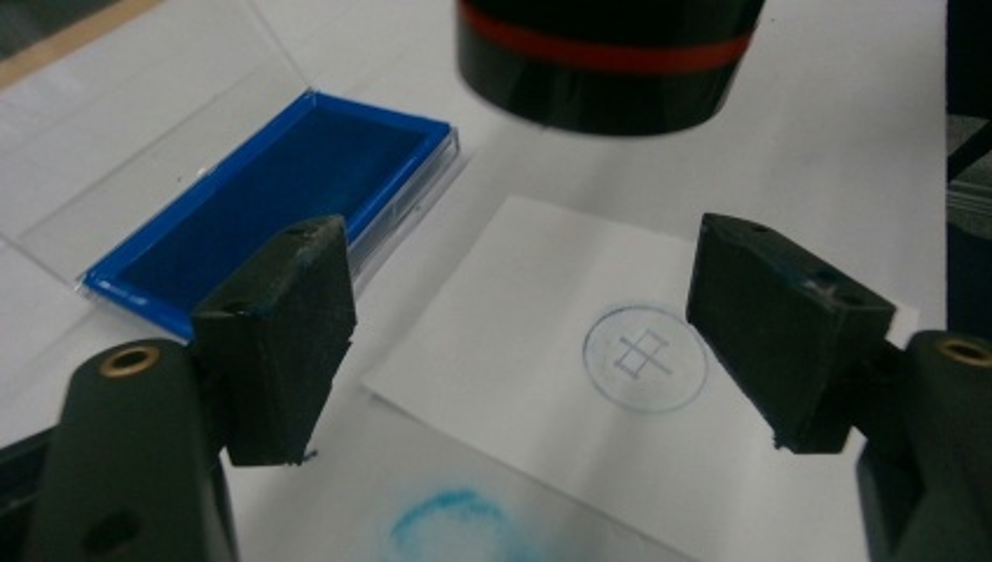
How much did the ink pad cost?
The photo can't show what the ink pad cost.
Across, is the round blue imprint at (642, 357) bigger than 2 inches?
No.
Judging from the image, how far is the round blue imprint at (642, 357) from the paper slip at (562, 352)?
Roughly 1.0 inches.
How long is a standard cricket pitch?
About 20 metres (22 yards).
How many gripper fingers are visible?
There are two gripper fingers in view.
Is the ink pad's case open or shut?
It's open.
